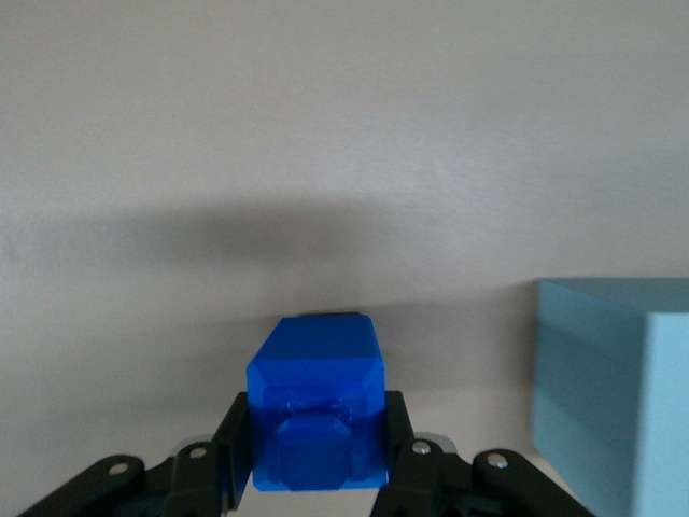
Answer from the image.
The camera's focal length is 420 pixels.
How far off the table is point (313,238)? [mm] 0 mm
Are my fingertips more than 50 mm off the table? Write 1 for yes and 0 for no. 1
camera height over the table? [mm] 213 mm
